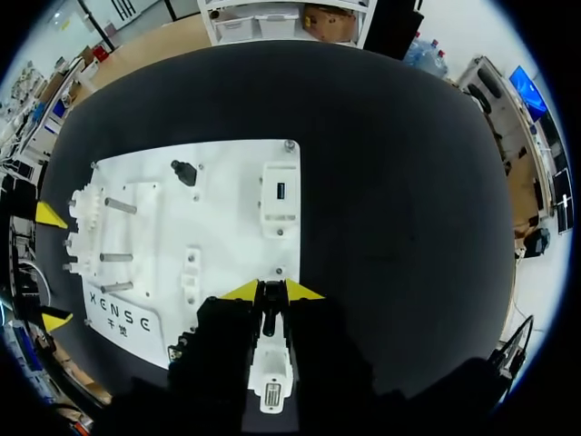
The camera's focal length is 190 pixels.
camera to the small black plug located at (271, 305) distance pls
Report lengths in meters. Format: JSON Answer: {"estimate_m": 0.095}
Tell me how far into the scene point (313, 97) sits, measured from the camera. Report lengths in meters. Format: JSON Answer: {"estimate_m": 0.187}
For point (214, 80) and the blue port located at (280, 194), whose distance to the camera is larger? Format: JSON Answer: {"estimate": "point (214, 80)"}
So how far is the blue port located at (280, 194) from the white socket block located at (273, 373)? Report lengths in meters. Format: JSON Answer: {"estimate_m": 0.155}
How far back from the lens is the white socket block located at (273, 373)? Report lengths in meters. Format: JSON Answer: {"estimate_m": 0.124}
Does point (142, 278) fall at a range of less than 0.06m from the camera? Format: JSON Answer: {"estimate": false}
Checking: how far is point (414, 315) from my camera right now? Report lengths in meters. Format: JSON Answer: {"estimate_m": 0.138}
